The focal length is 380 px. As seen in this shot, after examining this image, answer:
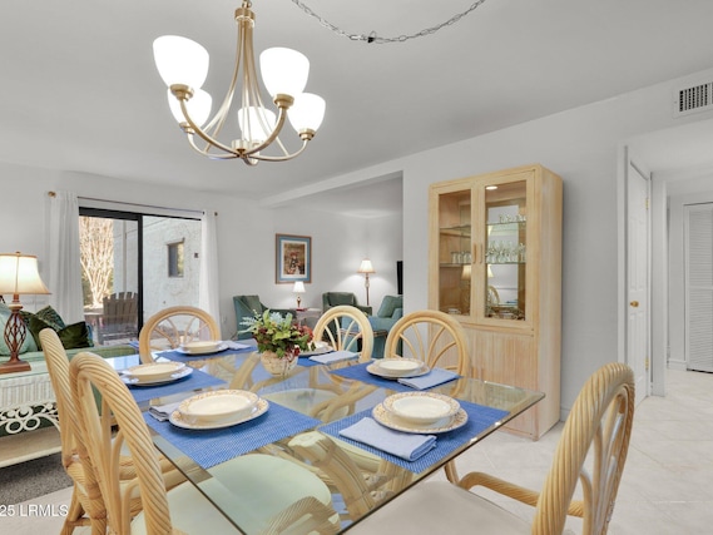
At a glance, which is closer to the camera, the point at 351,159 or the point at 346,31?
the point at 346,31

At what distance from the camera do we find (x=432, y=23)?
1781 mm

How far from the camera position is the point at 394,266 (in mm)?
7256

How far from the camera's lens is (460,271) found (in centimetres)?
292

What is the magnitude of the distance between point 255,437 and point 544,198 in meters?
2.31

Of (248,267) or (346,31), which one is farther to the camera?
(248,267)

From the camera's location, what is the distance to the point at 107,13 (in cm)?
175

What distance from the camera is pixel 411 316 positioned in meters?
1.87

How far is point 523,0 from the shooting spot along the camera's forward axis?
1.62 metres

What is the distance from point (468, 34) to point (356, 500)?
2032 mm

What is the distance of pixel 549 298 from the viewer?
2545 mm

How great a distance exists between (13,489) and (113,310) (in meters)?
3.28

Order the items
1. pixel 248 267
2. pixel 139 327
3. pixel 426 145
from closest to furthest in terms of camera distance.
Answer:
pixel 426 145 → pixel 139 327 → pixel 248 267

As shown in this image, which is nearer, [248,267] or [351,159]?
[351,159]

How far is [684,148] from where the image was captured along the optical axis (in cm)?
269

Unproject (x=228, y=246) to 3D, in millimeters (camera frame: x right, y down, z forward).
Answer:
(-1899, -318, 5782)

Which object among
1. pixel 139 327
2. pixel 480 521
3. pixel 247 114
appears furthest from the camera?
pixel 139 327

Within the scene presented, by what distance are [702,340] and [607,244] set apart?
8.54 feet

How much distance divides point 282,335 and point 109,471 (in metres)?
0.63

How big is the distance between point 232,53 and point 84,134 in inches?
79.3

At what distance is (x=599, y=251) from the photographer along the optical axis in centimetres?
257

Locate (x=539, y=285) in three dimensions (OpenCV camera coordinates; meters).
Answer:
(1.19, 0.11, 2.43)

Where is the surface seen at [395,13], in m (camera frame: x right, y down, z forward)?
(0.18, -1.15, 1.72)
